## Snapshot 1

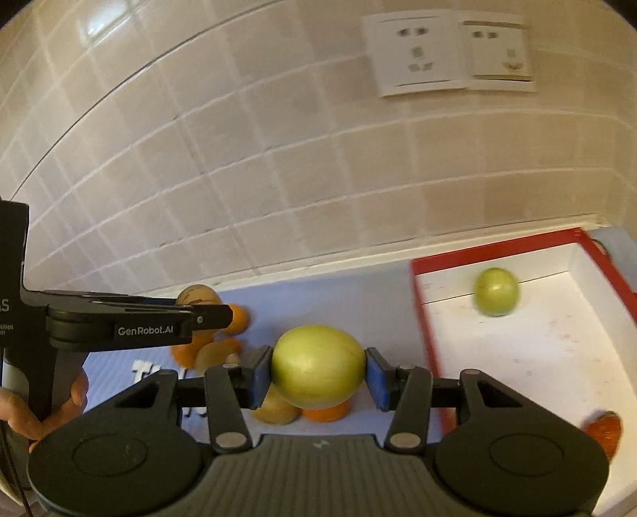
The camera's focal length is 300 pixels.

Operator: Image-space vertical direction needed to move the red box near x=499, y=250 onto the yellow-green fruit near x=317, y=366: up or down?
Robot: down
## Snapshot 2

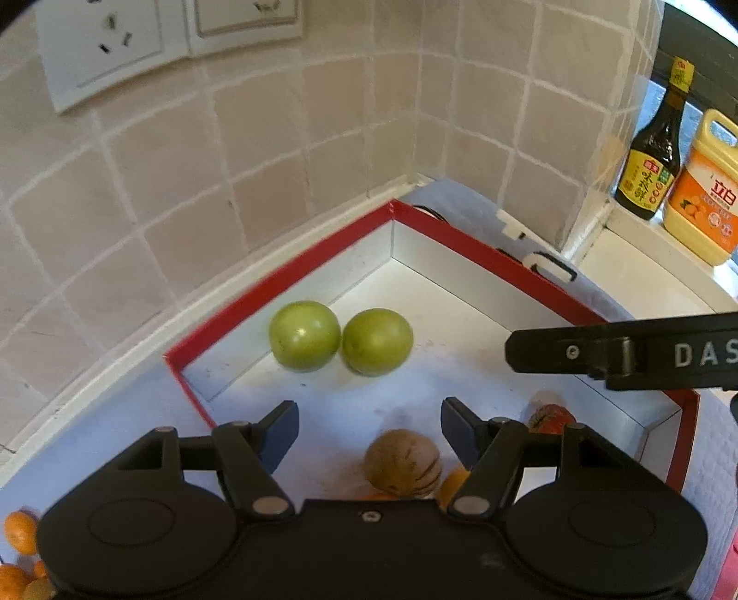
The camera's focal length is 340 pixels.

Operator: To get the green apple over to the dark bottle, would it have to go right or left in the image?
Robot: right
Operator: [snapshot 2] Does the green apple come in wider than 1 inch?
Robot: yes
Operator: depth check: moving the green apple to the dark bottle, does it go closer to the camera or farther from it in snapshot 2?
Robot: farther
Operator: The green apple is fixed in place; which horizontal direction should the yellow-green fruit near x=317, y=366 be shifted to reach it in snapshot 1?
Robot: right
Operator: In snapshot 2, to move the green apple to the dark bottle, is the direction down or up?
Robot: up
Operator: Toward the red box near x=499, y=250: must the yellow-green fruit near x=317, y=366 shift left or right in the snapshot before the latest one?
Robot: right
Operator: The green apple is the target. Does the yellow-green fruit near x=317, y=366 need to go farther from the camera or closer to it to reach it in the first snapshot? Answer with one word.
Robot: farther
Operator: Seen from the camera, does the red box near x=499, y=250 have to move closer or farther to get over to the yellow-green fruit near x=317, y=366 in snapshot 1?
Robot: closer
